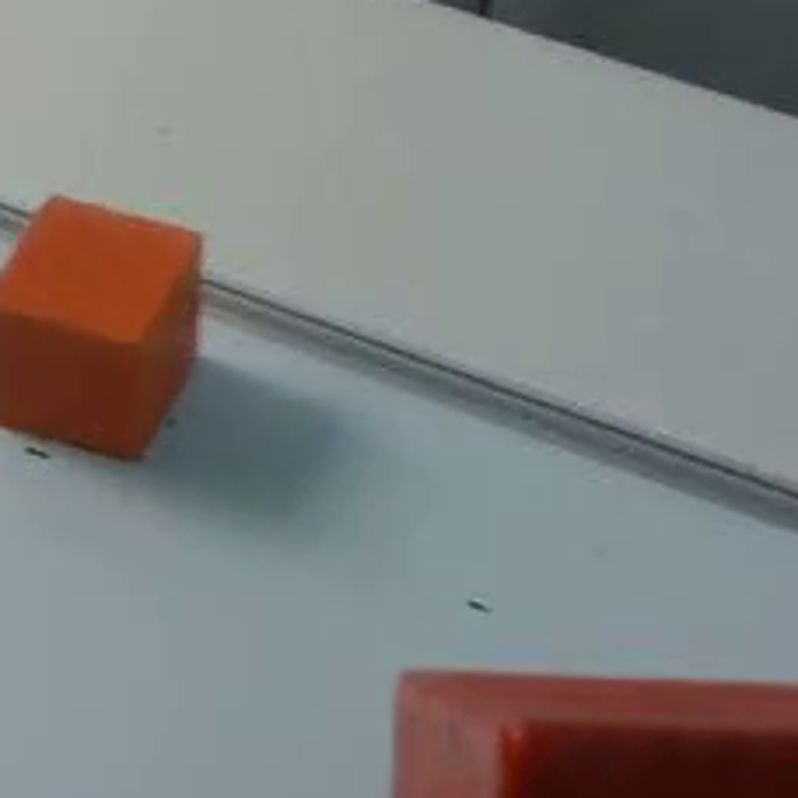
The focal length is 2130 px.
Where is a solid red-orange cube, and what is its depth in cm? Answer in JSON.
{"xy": [96, 292], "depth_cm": 59.5}
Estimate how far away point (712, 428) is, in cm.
63.0
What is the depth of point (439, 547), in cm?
60.2
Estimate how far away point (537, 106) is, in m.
0.715
